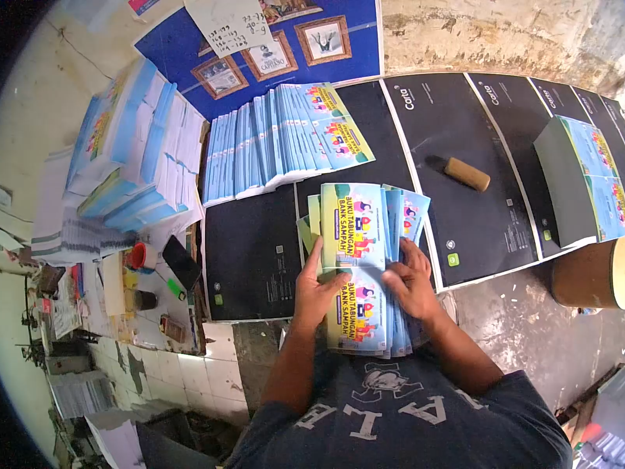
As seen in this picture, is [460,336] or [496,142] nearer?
[460,336]

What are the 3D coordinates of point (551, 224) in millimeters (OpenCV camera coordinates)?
(595, -27, 379)

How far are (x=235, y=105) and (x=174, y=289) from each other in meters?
0.580

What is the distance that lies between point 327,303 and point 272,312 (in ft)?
0.595

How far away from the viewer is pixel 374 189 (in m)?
0.437

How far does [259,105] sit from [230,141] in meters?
0.134

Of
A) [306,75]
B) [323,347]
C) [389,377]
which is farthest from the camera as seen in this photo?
[306,75]

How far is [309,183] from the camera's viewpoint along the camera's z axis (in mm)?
581

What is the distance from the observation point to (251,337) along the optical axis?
53.97 inches

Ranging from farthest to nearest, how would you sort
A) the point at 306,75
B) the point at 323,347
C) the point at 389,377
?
the point at 306,75 > the point at 323,347 > the point at 389,377

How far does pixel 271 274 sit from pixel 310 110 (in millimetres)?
422

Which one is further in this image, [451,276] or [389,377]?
[451,276]

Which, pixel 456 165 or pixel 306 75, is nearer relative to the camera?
pixel 456 165

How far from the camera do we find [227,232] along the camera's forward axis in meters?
0.606

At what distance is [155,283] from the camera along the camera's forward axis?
1.974 ft

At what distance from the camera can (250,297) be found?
1.806 ft

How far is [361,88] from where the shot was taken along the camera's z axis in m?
0.591

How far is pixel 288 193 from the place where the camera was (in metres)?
0.585

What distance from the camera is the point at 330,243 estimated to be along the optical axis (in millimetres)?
423

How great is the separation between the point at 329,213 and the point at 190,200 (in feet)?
1.331

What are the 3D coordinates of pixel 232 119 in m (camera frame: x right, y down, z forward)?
(-0.260, -0.357, 0.667)

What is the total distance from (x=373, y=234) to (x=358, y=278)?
83 mm

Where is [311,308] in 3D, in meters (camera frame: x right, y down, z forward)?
(-0.003, 0.126, 0.401)
